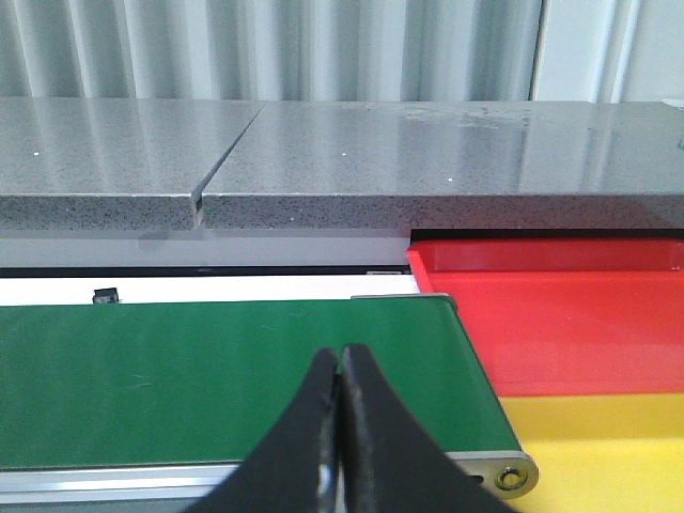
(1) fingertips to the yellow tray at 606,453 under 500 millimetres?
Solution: Yes
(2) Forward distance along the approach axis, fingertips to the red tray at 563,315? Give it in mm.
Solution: ~341 millimetres
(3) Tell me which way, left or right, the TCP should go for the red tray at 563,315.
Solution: Right
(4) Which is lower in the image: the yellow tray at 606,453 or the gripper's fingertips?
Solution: The yellow tray at 606,453
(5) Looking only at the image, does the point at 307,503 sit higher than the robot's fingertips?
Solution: No
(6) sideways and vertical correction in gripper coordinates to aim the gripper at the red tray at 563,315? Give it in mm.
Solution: 203 millimetres to the right, 164 millimetres down
